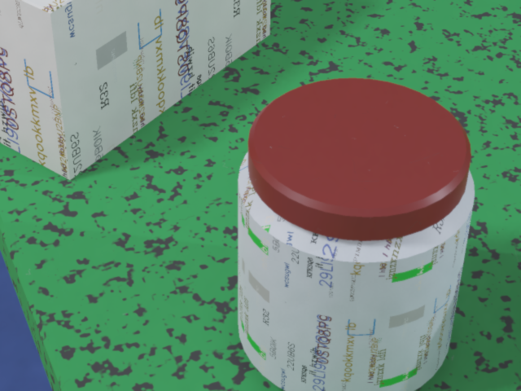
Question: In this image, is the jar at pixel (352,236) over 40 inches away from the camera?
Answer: no

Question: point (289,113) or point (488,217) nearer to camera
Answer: Between point (289,113) and point (488,217), the one that comes first in depth is point (289,113).

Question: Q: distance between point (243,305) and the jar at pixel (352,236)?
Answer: Going straight from point (243,305) to the jar at pixel (352,236) covers 3.0 inches.

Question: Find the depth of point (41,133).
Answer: In camera coordinates, point (41,133) has a depth of 22.4 inches.

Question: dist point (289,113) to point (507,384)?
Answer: The direct distance between point (289,113) and point (507,384) works out to 5.7 inches.

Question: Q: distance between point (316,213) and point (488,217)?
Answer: A string stretched from point (316,213) to point (488,217) would measure 6.9 inches.

